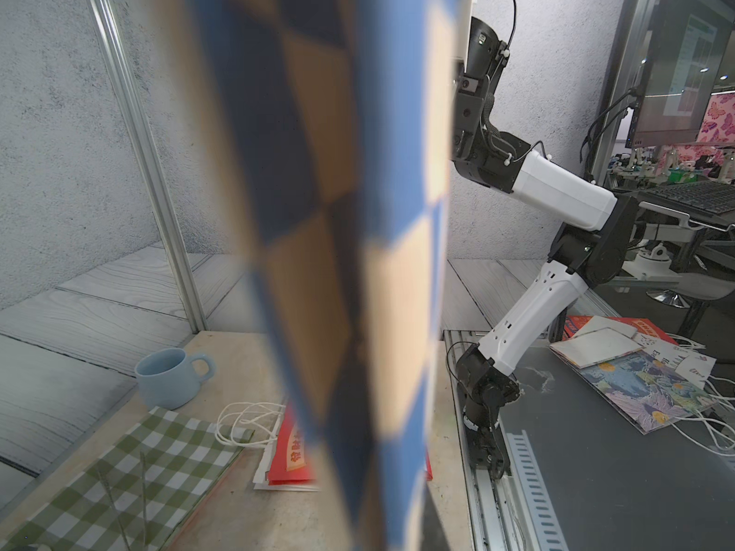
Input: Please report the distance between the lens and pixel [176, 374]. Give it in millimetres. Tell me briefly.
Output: Pixel [176, 374] appears at a camera distance of 620 mm.
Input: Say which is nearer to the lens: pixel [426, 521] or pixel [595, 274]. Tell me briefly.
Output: Of pixel [426, 521] and pixel [595, 274], the lower depth value goes to pixel [426, 521].
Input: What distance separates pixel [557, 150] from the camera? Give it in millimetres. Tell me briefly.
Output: The z-distance from the camera to pixel [557, 150] is 661 mm.
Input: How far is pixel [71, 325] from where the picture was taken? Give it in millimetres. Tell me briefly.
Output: The distance from the camera to pixel [71, 325] is 611 mm.
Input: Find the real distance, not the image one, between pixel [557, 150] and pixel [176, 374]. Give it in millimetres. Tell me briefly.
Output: The direct distance between pixel [557, 150] and pixel [176, 374] works out to 890 mm.
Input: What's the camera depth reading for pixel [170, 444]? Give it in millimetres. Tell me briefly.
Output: In camera coordinates, pixel [170, 444] has a depth of 544 mm.
